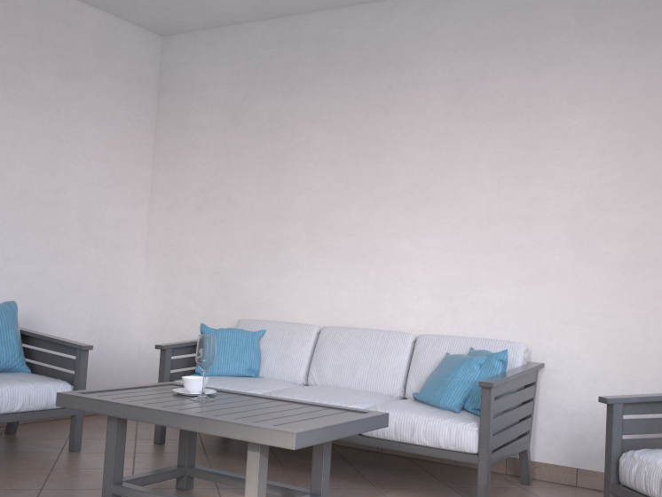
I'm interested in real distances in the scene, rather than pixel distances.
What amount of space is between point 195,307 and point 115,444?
8.02 feet

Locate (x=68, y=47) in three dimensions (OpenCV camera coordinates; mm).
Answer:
(-1804, -1384, 5442)

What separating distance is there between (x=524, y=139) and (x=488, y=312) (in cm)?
103

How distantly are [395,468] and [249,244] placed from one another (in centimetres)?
192

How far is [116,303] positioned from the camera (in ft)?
19.2

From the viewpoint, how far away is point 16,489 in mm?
3624

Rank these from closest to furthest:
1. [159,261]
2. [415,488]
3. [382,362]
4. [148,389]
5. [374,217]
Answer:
1. [148,389]
2. [415,488]
3. [382,362]
4. [374,217]
5. [159,261]

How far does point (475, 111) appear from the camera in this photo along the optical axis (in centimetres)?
474

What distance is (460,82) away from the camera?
4.80 meters

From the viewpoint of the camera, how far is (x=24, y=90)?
5.15 metres

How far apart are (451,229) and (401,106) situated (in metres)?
0.87

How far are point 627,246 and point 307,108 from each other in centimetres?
233

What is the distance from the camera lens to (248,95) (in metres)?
5.68

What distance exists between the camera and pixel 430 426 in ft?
12.6

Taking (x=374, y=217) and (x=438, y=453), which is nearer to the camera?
(x=438, y=453)

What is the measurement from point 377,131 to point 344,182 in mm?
397

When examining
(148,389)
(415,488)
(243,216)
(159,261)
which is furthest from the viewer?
(159,261)

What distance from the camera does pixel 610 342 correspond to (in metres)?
4.21

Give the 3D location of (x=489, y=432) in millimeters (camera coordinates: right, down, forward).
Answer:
(746, 866, 3696)

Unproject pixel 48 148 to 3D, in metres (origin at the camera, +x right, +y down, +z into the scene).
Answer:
(-1.90, -0.67, 5.32)

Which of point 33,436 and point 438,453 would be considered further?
point 33,436

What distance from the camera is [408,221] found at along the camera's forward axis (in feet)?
16.1

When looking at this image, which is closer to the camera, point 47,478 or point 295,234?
point 47,478
